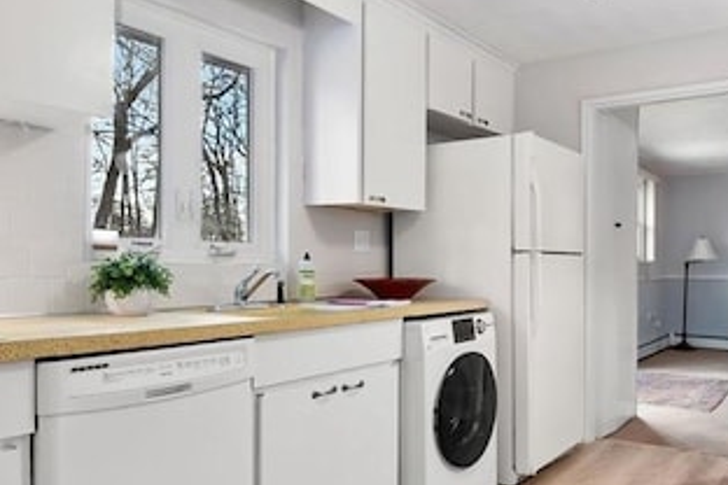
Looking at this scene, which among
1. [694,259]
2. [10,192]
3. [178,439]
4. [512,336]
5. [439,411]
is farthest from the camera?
[694,259]

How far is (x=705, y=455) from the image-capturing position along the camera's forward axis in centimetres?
339

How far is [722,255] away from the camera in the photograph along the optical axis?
8.06 m

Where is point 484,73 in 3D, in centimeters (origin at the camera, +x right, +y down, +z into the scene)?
(71, -98, 380)

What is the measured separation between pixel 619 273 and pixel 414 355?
2128mm

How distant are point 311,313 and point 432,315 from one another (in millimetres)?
591

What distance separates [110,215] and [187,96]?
56cm

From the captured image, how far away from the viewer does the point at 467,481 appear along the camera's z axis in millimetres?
2740

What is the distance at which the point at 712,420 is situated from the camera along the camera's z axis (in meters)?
4.15

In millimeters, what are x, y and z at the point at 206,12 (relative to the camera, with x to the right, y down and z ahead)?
(-585, -880, 2664)

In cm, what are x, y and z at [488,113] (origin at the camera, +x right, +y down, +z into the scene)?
(75, -76, 382)

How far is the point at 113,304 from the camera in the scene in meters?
2.07

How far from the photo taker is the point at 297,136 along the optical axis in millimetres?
2997

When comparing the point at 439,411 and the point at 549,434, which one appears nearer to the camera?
the point at 439,411

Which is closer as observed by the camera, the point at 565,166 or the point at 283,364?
the point at 283,364

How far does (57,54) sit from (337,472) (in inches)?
58.5

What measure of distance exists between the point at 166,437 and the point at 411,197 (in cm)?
175

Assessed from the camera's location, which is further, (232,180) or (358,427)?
(232,180)

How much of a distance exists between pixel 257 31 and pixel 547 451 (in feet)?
7.77

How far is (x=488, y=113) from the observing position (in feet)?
12.5

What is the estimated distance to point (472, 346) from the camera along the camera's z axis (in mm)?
2807

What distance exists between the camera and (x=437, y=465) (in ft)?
8.41

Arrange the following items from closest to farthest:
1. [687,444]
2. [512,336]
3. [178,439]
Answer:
[178,439]
[512,336]
[687,444]
